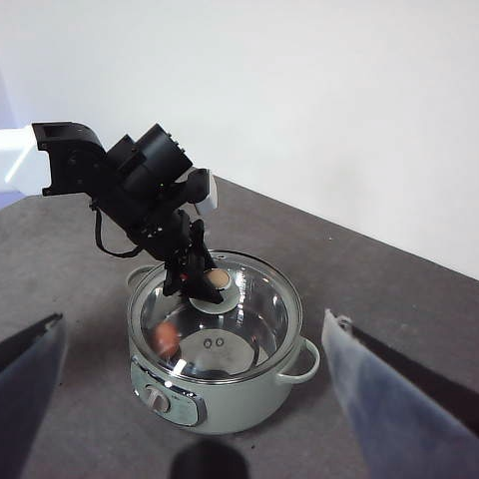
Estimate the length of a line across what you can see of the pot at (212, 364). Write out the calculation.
Actual span ≈ 23.0 cm
Edges: (131, 362), (301, 323)
Apparent span = √((301 − 131)² + (362 − 323)²) = 174 px
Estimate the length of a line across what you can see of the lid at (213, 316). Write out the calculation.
Actual span ≈ 23.4 cm
Edges: (129, 316), (300, 316)
Apparent span = 300 − 129 = 171 px
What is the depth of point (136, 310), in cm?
63.0
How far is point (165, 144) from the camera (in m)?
0.447
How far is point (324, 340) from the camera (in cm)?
13.7
